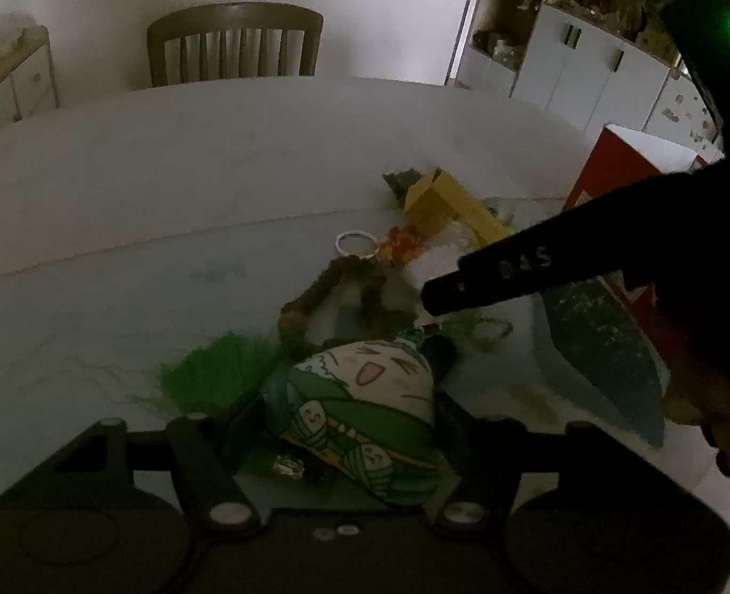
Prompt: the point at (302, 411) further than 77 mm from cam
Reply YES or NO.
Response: YES

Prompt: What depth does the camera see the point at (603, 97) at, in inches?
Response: About 65.0 in

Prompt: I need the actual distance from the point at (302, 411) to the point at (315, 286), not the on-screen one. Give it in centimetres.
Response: About 10.1 cm

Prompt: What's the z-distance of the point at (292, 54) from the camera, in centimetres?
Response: About 86.9 cm

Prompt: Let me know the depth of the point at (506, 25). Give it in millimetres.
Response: About 2175 mm

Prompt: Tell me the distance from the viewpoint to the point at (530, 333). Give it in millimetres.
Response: About 230 mm

